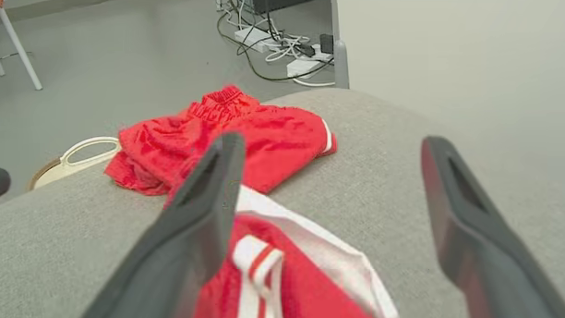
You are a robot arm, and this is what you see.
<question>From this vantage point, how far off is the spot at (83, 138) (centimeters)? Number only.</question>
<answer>146.3</answer>
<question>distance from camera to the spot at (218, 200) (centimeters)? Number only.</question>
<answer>9.0</answer>
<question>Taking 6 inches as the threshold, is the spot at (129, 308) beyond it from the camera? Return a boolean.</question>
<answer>False</answer>
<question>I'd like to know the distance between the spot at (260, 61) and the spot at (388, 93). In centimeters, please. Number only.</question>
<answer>82.5</answer>
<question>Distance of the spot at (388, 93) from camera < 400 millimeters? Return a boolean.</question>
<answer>False</answer>
